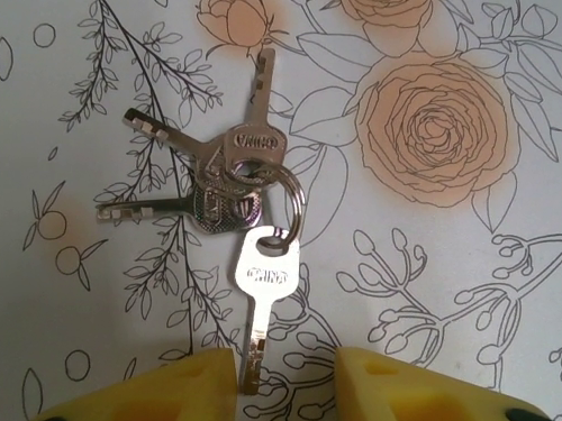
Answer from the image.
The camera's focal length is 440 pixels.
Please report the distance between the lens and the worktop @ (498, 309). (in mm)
100
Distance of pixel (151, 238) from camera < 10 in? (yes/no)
yes
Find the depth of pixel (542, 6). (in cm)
11.4
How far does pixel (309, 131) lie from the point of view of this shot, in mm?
106
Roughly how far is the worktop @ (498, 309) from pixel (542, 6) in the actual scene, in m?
0.080
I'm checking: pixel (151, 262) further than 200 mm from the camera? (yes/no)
no
